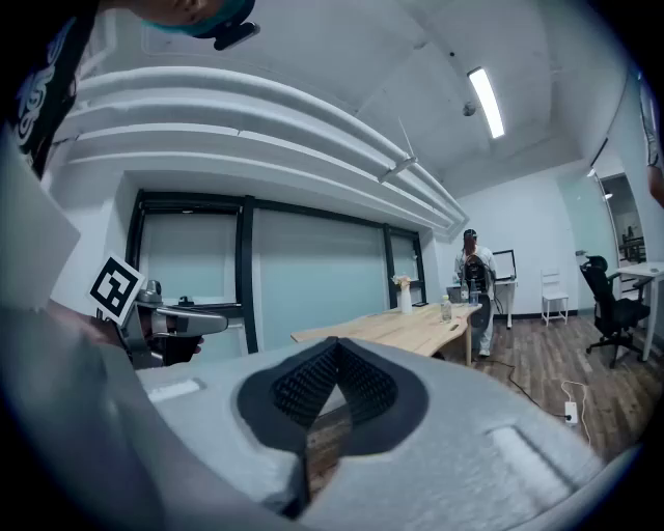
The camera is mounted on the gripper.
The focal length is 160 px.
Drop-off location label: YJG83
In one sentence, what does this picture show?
It is a wide-angle view past a gripper's dark jaws into an office-like room with a wooden table, people and a black office chair.

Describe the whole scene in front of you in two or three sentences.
I see a white-walled room with a wood-look floor, pipes running along the upper wall and dark-framed windows beneath them. A light wooden table holding a vase of flowers and some bottles stands in the middle, with a person behind it and a black office chair over to the right. Close to me are dark textured gripper fingers, and to the left is another hand-held device with a black-and-white square marker.

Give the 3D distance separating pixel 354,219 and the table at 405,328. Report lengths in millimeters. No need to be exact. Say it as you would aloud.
one thousand three hundred twenty-seven millimetres

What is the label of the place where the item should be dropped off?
The drop-off location label is YJG83.

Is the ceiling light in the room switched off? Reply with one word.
No

